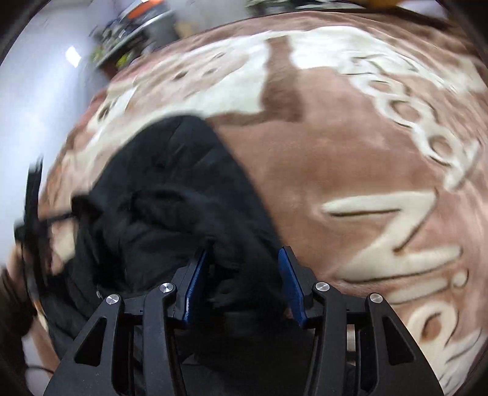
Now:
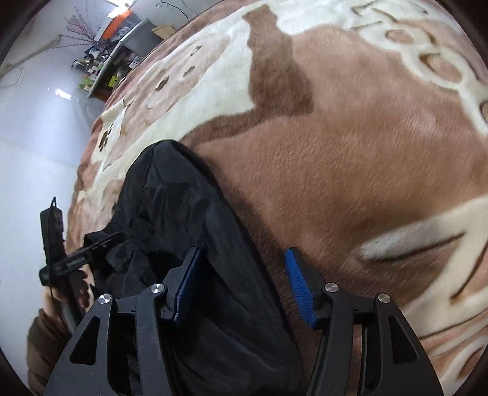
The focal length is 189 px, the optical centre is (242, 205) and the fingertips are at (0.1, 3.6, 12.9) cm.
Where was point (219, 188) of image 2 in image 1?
[227, 155]
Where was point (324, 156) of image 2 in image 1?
[304, 147]
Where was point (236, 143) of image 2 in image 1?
[244, 131]
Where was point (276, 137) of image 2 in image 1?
[274, 132]
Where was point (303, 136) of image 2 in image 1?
[292, 134]
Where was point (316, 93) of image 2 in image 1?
[307, 111]
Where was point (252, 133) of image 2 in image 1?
[257, 127]
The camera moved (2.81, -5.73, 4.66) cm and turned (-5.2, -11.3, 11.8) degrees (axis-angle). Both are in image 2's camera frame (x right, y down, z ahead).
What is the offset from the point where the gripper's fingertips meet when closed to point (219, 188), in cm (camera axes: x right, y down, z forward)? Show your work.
Match in image 1: (227, 155)
Lens distortion: small
With the camera's turn undone = (227, 155) rotated by (5.2, 11.3, -11.8) degrees = (252, 137)
Shift in y = 137 - 188 = -51 px
Pixels from centre = 137 - 205 = -68 px
Depth = (focal length * move down - pixels from centre * move ahead) / shift = (189 * (-5.73) - (-68) * 4.66) / (-51) = (-1082.97 - (-316.88)) / (-51) = -766.09 / (-51) = 15.0 cm
Right of the camera = (x - centre x) * depth / focal length = (219 - 242) * 15.0 / 189 = -1.8 cm
Down from the camera = (y - centre y) * depth / focal length = (188 - 205) * 15.0 / 189 = -1.3 cm
Offset = (right, down, depth) - fingertips = (-1.8, -1.3, 15.0) - (0.1, 3.6, 12.9) = (-1.9, -4.9, 2.1) cm
Between the fingers? no
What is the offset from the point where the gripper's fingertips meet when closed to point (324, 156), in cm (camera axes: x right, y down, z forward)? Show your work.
Match in image 1: (304, 147)
Lens distortion: too large to triangulate
Depth by eye: about 11.3 cm
Right of the camera: about 5.4 cm
Down from the camera: about -3.2 cm
Offset = (right, down, depth) - fingertips = (5.4, -3.2, 11.3) - (0.1, 3.6, 12.9) = (5.3, -6.8, -1.6) cm
Between the fingers? no
